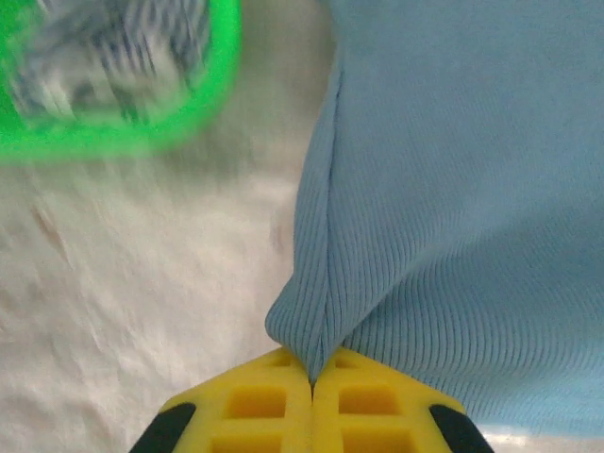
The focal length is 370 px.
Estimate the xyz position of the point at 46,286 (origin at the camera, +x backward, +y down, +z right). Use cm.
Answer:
(-29.8, 4.8, -21.1)

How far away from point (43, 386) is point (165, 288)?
12.7 centimetres

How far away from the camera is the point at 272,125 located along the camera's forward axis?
0.988 ft

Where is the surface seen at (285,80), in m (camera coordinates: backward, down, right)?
(-0.302, -0.120, -0.017)

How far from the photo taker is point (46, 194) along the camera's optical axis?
0.983ft

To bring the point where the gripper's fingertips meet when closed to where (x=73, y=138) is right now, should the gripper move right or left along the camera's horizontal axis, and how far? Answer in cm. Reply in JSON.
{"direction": "left", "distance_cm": 13.5}

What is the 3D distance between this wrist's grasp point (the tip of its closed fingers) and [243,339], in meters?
0.218

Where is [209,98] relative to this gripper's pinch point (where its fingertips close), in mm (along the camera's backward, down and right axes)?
(-114, -107, -56)

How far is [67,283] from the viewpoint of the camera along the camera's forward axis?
0.977 feet

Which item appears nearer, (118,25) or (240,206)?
(118,25)

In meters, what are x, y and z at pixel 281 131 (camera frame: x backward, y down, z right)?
(-0.301, -0.077, -0.020)

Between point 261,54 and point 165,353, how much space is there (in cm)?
25.5

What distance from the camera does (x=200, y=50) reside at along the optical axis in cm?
26.7

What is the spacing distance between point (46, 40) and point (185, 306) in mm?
208

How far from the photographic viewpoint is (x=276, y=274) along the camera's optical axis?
298mm

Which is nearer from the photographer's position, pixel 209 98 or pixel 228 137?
pixel 209 98

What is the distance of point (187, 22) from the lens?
255mm

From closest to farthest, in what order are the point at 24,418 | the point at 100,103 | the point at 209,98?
the point at 209,98
the point at 100,103
the point at 24,418

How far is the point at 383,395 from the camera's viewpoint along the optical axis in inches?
2.73

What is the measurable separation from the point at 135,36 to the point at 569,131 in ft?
0.975

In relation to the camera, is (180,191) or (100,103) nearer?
(100,103)

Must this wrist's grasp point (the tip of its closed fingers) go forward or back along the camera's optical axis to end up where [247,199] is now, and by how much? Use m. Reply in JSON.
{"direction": "forward", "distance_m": 0.207}

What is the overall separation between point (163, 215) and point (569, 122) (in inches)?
11.93

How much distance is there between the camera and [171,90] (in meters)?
0.271

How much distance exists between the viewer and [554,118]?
0.246 metres

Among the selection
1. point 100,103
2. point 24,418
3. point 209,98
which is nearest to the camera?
point 209,98

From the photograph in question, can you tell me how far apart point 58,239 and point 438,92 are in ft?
1.019
